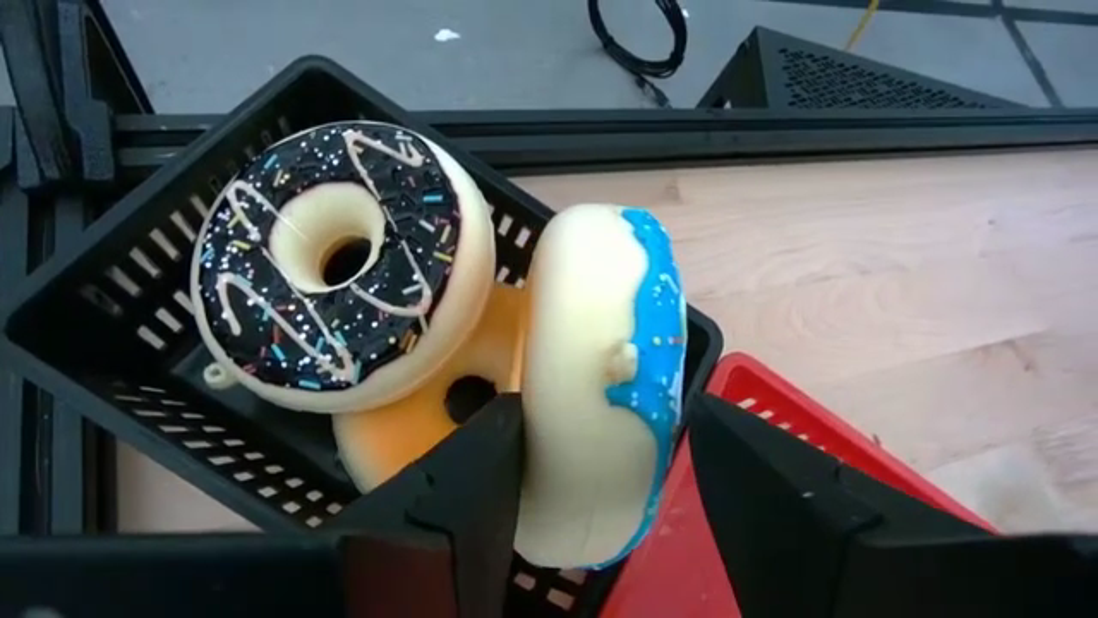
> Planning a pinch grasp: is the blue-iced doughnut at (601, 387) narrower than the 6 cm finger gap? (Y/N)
Y
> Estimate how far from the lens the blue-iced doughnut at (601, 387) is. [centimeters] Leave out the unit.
9.1
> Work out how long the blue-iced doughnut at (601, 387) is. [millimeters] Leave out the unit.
69
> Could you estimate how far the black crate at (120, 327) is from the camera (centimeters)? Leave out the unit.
15.1
